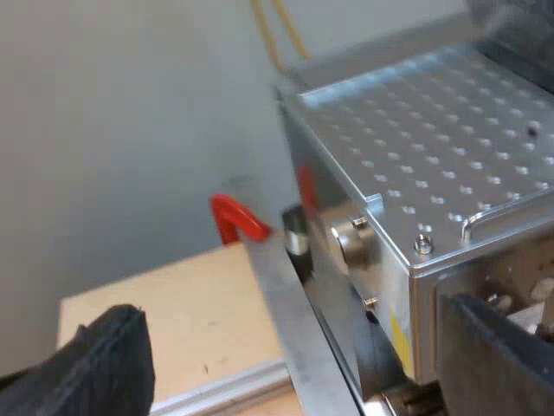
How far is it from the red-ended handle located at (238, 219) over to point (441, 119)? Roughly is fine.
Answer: around 16 inches
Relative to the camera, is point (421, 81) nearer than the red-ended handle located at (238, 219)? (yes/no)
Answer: yes
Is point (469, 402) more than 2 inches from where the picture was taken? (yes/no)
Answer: yes
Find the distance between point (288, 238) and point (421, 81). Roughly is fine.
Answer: around 13 inches
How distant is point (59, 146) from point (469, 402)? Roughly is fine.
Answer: around 35 inches
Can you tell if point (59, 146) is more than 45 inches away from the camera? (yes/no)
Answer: no
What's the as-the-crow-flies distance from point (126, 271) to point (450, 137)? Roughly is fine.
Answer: around 33 inches
